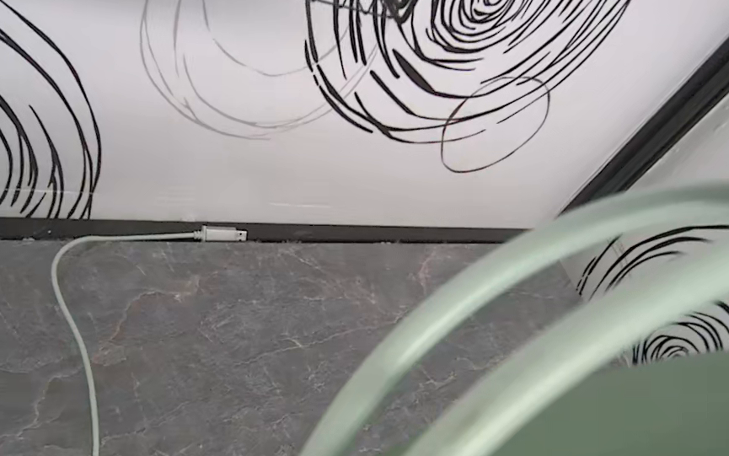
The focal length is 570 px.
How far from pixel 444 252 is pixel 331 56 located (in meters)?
0.27

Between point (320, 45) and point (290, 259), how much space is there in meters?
0.19

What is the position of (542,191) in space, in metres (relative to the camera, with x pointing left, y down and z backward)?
(-0.216, -0.034, -0.782)

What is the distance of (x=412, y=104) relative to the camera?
59.7 centimetres

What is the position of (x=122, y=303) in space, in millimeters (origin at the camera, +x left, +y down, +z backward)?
(208, 60, -455)

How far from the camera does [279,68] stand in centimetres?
51.0

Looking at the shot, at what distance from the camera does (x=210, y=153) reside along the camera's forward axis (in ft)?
1.77

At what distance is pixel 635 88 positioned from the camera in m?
0.70

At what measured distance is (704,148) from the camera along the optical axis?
2.392 ft

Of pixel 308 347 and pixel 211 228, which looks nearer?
pixel 308 347

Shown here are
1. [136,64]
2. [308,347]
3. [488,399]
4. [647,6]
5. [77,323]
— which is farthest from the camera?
[647,6]

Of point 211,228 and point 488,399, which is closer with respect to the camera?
point 488,399

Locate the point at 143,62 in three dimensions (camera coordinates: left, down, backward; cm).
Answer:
(17.9, -12.1, -45.8)

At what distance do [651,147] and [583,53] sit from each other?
18.2 centimetres

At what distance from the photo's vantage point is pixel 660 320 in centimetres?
6.7

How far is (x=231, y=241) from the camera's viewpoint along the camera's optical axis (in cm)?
56.9

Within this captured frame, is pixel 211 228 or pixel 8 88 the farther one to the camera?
pixel 211 228

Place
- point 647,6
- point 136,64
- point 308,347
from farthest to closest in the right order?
point 647,6 > point 308,347 > point 136,64

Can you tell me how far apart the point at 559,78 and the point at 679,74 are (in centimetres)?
15.2

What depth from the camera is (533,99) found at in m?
0.66

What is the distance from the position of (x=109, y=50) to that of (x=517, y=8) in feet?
1.15

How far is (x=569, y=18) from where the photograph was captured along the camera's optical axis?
59.4 centimetres

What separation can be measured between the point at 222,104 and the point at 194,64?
0.04m
